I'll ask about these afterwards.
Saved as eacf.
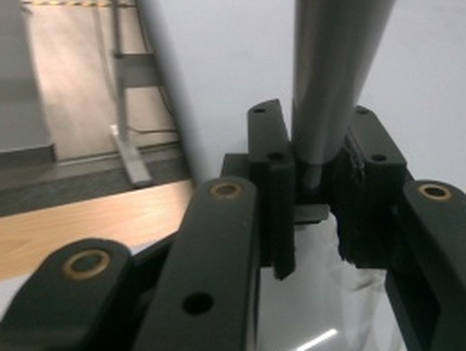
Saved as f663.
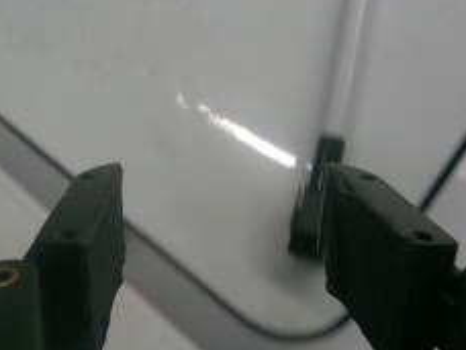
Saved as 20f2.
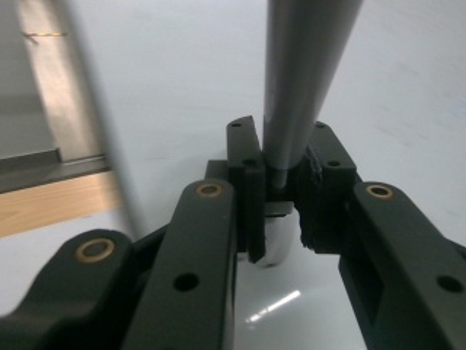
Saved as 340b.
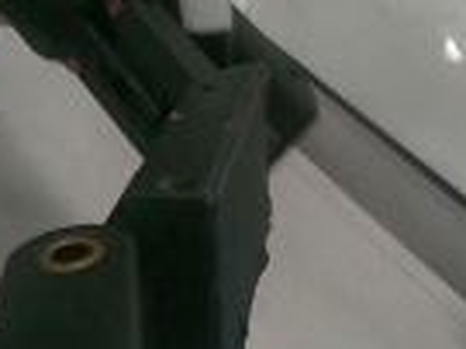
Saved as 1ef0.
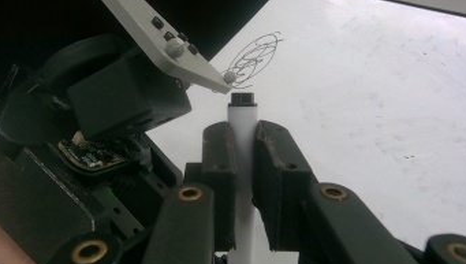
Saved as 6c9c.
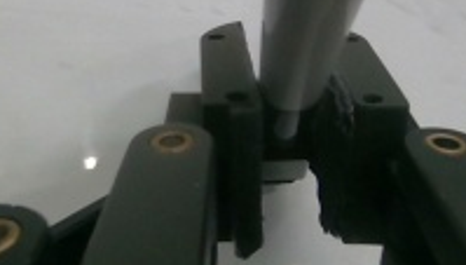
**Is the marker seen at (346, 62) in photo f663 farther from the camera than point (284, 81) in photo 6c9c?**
yes

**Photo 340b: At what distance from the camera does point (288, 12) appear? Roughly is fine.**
301 mm

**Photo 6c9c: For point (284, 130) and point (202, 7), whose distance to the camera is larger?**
point (202, 7)

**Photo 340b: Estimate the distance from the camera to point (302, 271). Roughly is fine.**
259 mm

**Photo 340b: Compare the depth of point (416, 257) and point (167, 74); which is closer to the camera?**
point (167, 74)

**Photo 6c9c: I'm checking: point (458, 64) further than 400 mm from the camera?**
no

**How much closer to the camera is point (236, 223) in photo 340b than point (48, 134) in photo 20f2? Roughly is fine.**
1242 mm

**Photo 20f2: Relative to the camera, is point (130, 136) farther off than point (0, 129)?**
no

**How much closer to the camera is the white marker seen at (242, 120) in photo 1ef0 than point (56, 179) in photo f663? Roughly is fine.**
138 mm

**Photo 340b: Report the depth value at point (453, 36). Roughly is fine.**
253 mm

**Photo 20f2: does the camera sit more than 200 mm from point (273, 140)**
no

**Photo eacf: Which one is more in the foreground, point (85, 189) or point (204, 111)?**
point (204, 111)

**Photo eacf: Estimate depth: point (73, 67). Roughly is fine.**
2098 mm

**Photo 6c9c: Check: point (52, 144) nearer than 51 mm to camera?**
no

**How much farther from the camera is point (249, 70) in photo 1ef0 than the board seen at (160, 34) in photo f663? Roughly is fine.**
107 mm

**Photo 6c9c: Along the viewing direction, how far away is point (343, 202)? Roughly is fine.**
90 mm

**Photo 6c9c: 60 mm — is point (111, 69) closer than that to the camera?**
no

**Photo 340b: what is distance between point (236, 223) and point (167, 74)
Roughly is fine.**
68 mm

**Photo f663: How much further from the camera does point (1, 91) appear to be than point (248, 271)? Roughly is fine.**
64 mm

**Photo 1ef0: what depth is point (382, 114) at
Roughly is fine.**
245 mm

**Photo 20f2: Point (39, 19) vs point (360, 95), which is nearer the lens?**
point (360, 95)

